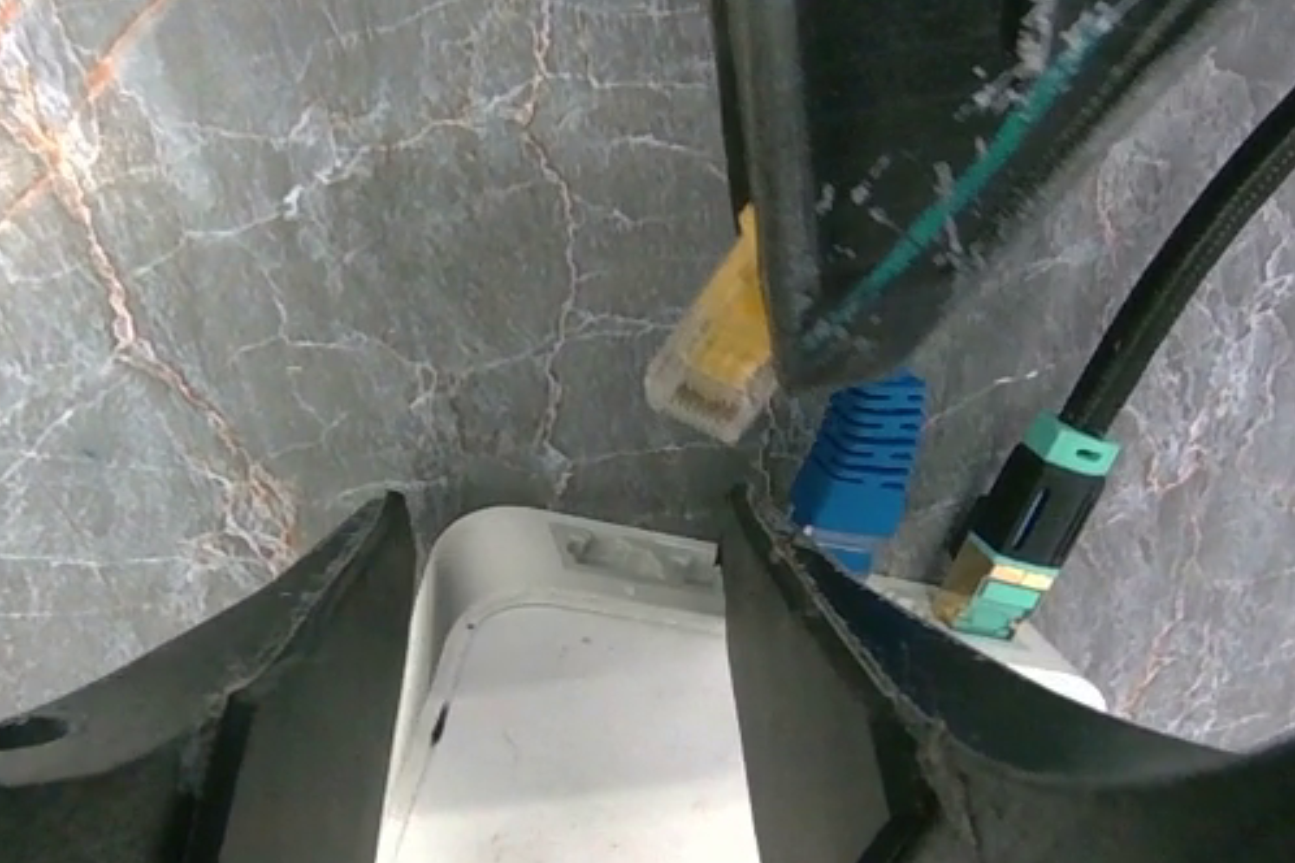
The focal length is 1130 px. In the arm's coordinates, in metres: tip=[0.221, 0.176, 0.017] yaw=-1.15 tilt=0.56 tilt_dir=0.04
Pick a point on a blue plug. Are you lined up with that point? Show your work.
Blue plug: pixel (854, 461)
Spot straight below the gripper: (565, 517)
Error right in the picture ≈ 0.036 m
Error up in the picture ≈ 0.008 m
Picture right, in the arm's axes = (cos(yaw), sin(yaw)) = (cos(-1.15), sin(-1.15)) = (0.408, -0.913)
Picture up, in the arm's axes = (-sin(yaw), cos(yaw)) = (0.913, 0.408)
Move = error right × picture right + error up × picture up = 0.036 × (0.408, -0.913) + 0.008 × (0.913, 0.408) = (0.022, -0.030) m
Goal = tip + move = (0.221, 0.176) + (0.022, -0.030) = (0.243, 0.146) m
Distance to move = √(0.022² + (-0.030)²) = 0.037 m
Lined up (within 0.02 m)? 0.037 ≥ 0.02, so no
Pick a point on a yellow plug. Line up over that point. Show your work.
Yellow plug: pixel (711, 349)
Spot straight below the gripper: (565, 517)
Error right in the picture ≈ 0.011 m
Error up in the picture ≈ 0.030 m
Picture right, in the arm's axes = (cos(yaw), sin(yaw)) = (cos(-1.15), sin(-1.15)) = (0.408, -0.913)
Picture up, in the arm's axes = (-sin(yaw), cos(yaw)) = (0.913, 0.408)
Move = error right × picture right + error up × picture up = 0.011 × (0.408, -0.913) + 0.030 × (0.913, 0.408) = (0.032, 0.002) m
Goal = tip + move = (0.221, 0.176) + (0.032, 0.002) = (0.253, 0.178) m
Distance to move = √(0.032² + 0.002²) = 0.032 m
Lined up to begin with (within 0.02 m)? 0.032 ≥ 0.02, so no
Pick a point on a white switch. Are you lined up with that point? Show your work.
White switch: pixel (570, 778)
Spot straight below the gripper: (565, 517)
Error right in the picture ≈ -0.002 m
Error up in the picture ≈ -0.032 m
Picture right, in the arm's axes = (cos(yaw), sin(yaw)) = (cos(-1.15), sin(-1.15)) = (0.408, -0.913)
Picture up, in the arm's axes = (-sin(yaw), cos(yaw)) = (0.913, 0.408)
Move = error right × picture right + error up × picture up = -0.002 × (0.408, -0.913) + (-0.032) × (0.913, 0.408) = (-0.030, -0.011) m
Goal = tip + move = (0.221, 0.176) + (-0.030, -0.011) = (0.191, 0.165) m
Distance to move = √((-0.030)² + (-0.011)²) = 0.032 m
Lined up (within 0.02 m)? 0.032 ≥ 0.02, so no
